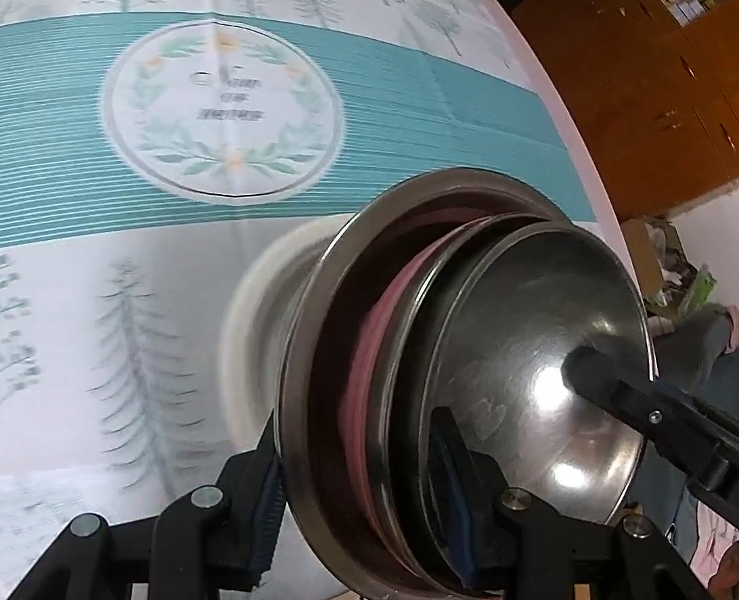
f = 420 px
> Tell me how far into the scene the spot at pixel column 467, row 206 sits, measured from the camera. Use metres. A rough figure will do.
0.13 m or so.
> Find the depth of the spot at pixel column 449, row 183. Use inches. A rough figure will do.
Roughly 5 in.
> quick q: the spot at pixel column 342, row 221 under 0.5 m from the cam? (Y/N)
Y.
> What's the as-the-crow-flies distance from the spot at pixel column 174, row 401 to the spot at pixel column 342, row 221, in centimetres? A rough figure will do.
Looks like 16 cm.
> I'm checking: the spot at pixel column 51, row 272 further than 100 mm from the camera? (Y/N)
Y.
